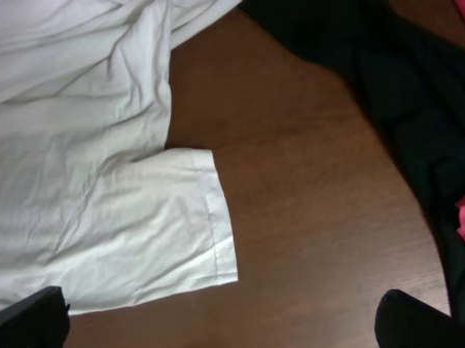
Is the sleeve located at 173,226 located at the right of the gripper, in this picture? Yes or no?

no

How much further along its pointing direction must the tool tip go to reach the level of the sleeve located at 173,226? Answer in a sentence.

The forward distance from the fingertips along the gripper's axis to the sleeve located at 173,226 is 9.4 in.

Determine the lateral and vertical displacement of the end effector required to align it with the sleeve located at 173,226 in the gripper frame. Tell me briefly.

Move the gripper 2.1 in left and 4.8 in down.

